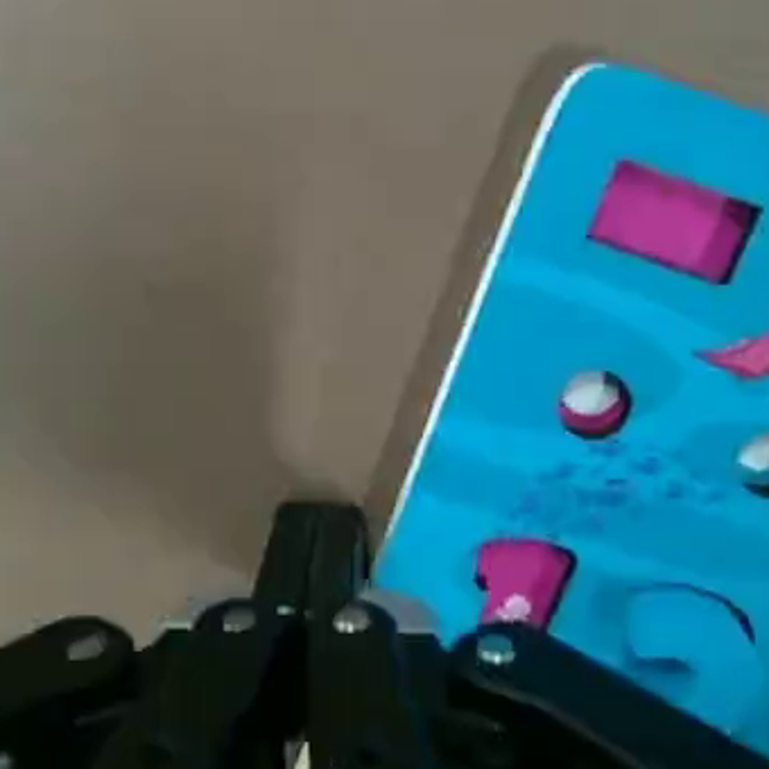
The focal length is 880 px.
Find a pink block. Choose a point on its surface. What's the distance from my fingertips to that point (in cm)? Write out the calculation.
Where the fingertips would meet: at (326, 550), depth ≈ 15.6 cm
Pink block: at (681, 225), depth ≈ 14.7 cm
Ahead = object depth - fingertip depth = 14.7 - 15.6 = -0.9 cm
Right of the fingertips ≈ 6.0 cm
Down from the fingertips ≈ -5.7 cm
Straight-line distance = √(ahead² + right² + down²) = √((-0.9)² + 6.0² + (-5.7)²) = 8.3 cm
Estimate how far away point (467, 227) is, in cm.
15.1
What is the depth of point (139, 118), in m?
0.15
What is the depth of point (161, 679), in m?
0.10
